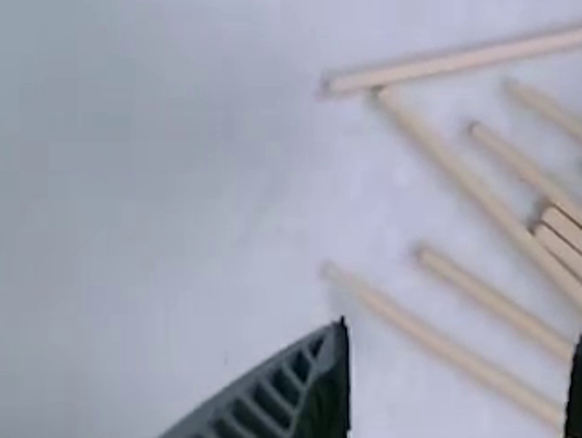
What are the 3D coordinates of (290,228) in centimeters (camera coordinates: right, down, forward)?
(0.0, 0.3, 24.4)

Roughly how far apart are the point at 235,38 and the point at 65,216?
7.5 cm

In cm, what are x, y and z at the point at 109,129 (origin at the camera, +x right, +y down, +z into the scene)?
(-5.5, -2.8, 26.0)

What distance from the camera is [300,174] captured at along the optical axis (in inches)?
9.71

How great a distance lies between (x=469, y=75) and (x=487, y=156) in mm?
26

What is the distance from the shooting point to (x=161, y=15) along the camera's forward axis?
0.26m

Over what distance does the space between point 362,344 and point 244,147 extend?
69 millimetres

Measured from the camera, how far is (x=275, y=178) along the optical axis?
9.76 inches

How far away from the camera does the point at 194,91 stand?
0.844 ft

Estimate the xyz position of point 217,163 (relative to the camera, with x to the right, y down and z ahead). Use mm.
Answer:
(-22, -17, 252)

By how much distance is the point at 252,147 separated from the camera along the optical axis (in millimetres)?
251

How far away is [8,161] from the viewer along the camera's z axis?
10.43 inches

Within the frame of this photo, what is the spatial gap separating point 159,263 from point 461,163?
0.310 ft

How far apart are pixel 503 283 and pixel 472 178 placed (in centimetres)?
3.2

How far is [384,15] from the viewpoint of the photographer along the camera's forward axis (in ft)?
0.82

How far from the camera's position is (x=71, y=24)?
0.882 ft

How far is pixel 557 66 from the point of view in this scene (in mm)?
237

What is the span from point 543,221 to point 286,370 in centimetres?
13.7
